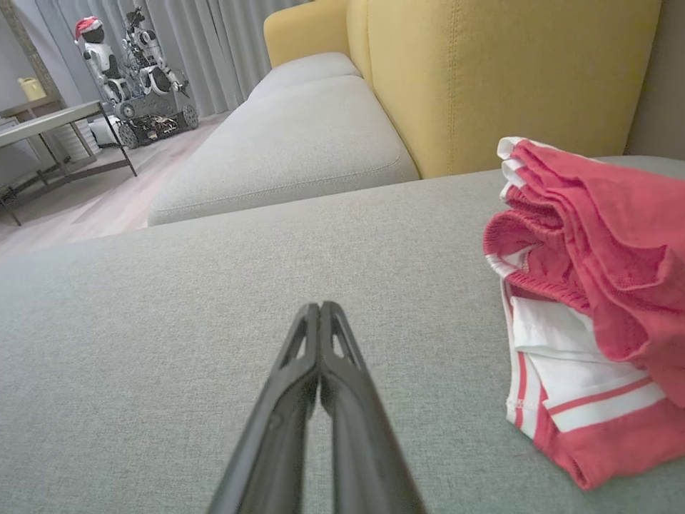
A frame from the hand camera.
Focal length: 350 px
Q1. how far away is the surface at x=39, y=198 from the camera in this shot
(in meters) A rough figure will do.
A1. Approximately 2.2 m.

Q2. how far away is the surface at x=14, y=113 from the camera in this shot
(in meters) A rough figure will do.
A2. Approximately 2.3 m.

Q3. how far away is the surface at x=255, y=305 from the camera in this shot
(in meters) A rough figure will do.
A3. Approximately 0.3 m.

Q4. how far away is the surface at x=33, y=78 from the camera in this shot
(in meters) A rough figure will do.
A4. Approximately 2.5 m.

